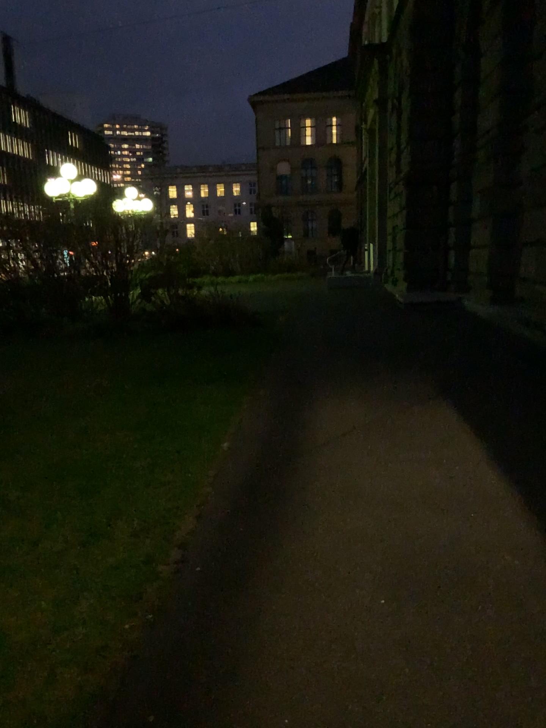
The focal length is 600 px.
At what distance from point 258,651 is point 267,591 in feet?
1.26

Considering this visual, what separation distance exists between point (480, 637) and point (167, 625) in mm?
1197

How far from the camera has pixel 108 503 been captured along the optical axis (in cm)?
350

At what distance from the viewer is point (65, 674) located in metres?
2.12

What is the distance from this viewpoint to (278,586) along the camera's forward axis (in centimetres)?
263

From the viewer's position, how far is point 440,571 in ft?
8.74

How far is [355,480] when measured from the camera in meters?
3.72

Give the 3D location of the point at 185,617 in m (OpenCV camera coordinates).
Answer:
(-0.35, 1.06, 2.45)

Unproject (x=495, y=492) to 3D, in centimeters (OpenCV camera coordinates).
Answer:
(129, 78, 348)

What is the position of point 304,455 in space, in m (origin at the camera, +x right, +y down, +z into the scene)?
(0.23, 0.69, 4.18)

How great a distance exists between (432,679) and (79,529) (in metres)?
1.95

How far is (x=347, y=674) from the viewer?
2088 mm

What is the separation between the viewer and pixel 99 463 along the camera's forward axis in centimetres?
412

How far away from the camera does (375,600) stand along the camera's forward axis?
248 cm

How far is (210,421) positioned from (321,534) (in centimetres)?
210

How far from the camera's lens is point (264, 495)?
11.8ft

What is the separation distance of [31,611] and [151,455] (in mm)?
1831
